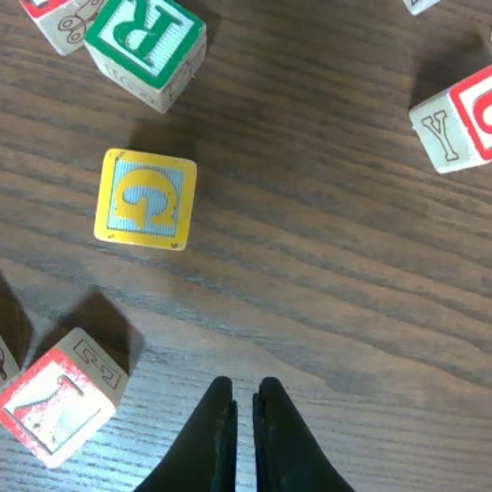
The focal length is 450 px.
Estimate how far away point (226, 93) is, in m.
0.176
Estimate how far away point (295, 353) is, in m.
0.183
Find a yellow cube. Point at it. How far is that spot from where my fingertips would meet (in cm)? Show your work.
Where the fingertips would meet: pixel (237, 403), depth: about 9.5 cm
Yellow cube: pixel (148, 179), depth: about 14.4 cm
Forward = object depth - fingertip depth = 14.4 - 9.5 = 4.9 cm
Right of the fingertips: about -2.9 cm
Down from the fingertips: about -5.5 cm
Distance = sqrt(forward^2 + right^2 + down^2) = sqrt(4.9^2 + (-2.9)^2 + (-5.5)^2) = 7.9 cm
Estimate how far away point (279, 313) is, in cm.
18.2
